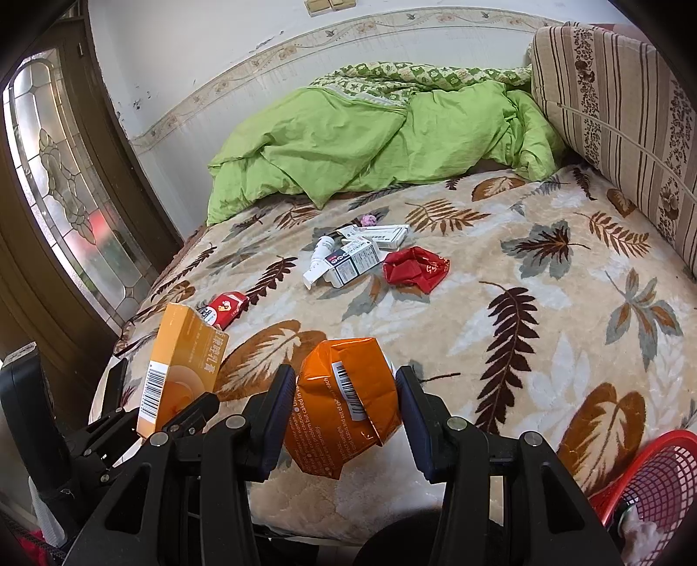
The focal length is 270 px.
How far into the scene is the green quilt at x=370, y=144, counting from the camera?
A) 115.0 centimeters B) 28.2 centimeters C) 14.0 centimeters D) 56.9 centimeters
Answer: D) 56.9 centimeters
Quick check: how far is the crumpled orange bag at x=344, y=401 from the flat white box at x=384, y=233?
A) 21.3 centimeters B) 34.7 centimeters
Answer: B) 34.7 centimeters
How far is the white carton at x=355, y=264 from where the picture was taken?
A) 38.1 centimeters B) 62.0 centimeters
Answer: A) 38.1 centimeters
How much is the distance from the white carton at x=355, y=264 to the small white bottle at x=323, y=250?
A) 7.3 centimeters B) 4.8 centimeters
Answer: A) 7.3 centimeters
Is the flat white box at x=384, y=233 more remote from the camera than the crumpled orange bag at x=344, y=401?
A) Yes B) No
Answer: A) Yes
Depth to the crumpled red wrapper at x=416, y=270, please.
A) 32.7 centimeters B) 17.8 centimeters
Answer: A) 32.7 centimeters
